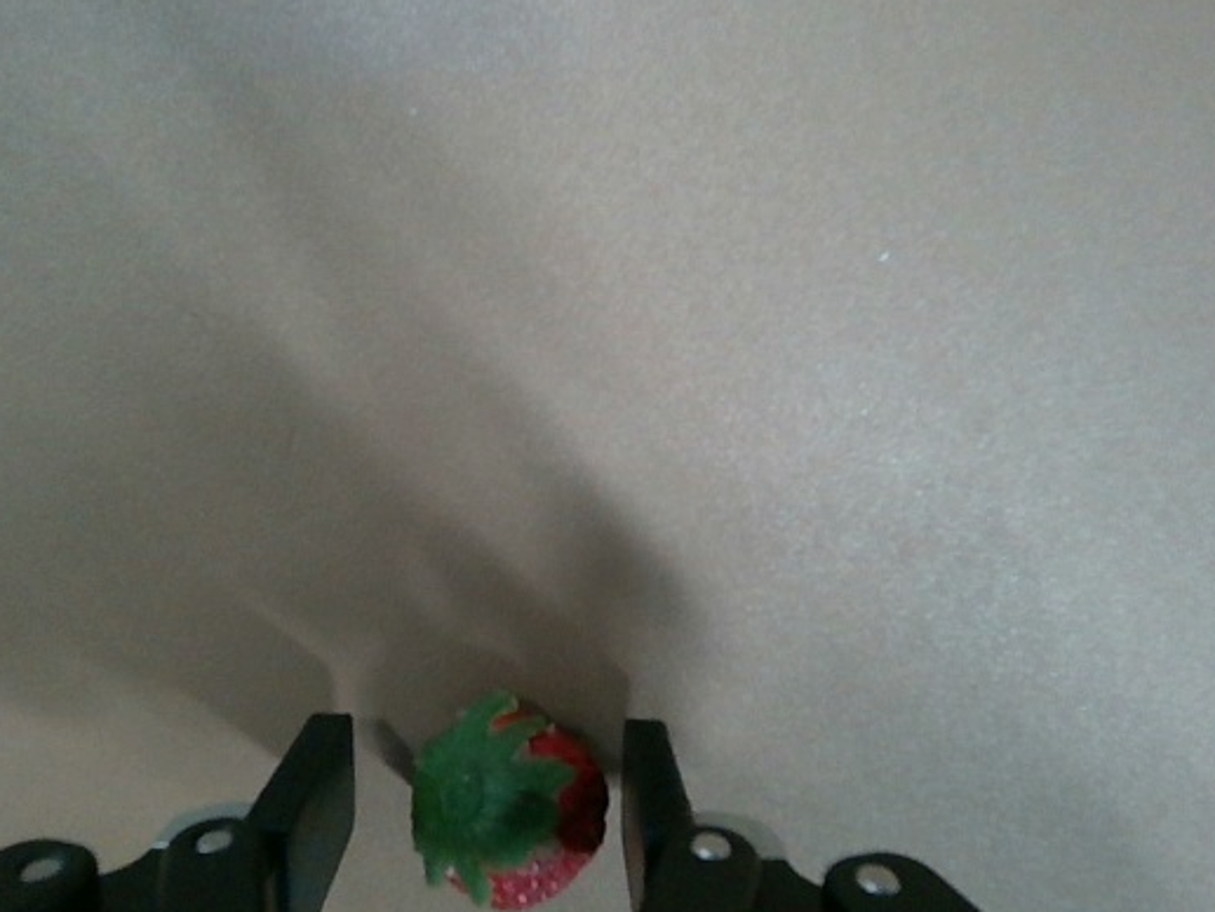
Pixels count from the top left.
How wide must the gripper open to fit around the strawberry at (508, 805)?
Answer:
I'd estimate 3.4cm.
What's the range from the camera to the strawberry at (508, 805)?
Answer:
14.3cm, roughly.
